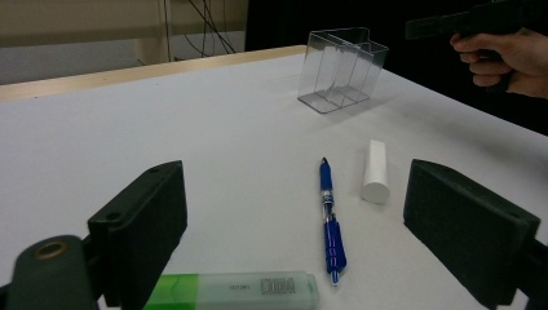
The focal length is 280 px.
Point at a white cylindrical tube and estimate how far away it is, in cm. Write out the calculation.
Location: (375, 191)
Edge pixels: (364, 170), (387, 173)
Apparent size = sqrt((387 - 364)^2 + (173 - 170)^2) = 23 px
True size: about 2.3 cm
Distance = focal length * true size / apparent size = 280 * 2.3 / 23 = 28.0 cm
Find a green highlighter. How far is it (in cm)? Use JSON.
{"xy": [274, 289], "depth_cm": 18.2}
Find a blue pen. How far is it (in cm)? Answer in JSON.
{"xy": [335, 257], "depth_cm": 21.6}
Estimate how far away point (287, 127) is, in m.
0.37
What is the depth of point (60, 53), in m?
2.03
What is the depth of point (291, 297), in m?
0.18
